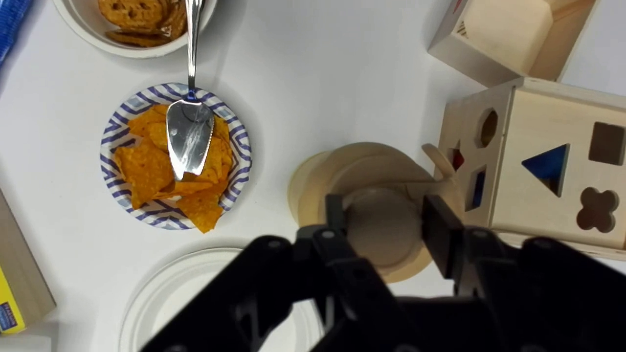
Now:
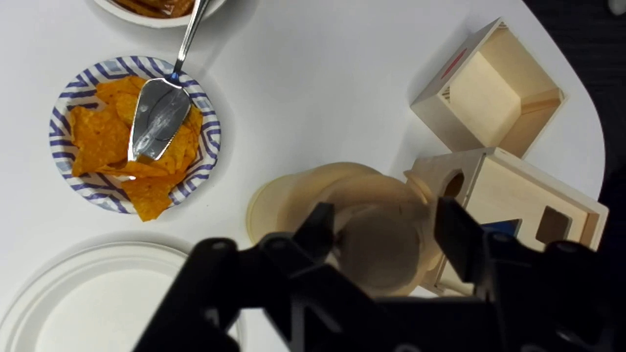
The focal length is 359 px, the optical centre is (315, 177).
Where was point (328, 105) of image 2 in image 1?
[343, 76]
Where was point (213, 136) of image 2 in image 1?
[242, 140]
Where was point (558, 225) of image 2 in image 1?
[613, 138]
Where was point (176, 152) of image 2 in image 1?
[214, 163]
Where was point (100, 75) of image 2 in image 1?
[127, 114]
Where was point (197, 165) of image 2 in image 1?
[236, 171]
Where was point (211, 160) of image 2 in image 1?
[246, 163]
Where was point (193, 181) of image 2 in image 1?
[236, 185]
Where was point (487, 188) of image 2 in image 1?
[524, 121]
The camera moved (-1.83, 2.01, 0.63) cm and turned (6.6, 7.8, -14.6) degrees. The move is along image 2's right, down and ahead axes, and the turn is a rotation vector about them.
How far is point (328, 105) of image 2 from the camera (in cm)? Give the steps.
In image 1: (343, 76)
Lens distortion: small
Corrected for the turn = (343, 76) rotated by (-6.6, -7.8, 14.6) degrees = (313, 123)
Disparity in y = 123 − 105 = 18 px
Pixels from centre = 123 − 177 = -54 px
Depth = (focal length × move down − pixels from centre × move ahead) / disparity = (359 × 2.01 − (-54) × 0.63) / 18 = (721.59 − (-34.02)) / 18 = 755.61 / 18 = 42.0 cm
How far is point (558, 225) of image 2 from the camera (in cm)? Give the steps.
In image 1: (613, 138)
Lens distortion: small
Corrected for the turn = (613, 138) rotated by (-6.6, -7.8, 14.6) degrees = (535, 244)
Disparity in x = 535 − 558 = -23 px
Pixels from centre = 535 − 315 = 220 px
Depth = (focal length × move right − pixels from centre × move ahead) / disparity = (359 × (-1.83) − 220 × 0.63) / (-23) = (-656.97 − 138.6) / (-23) = -795.57 / (-23) = 34.6 cm
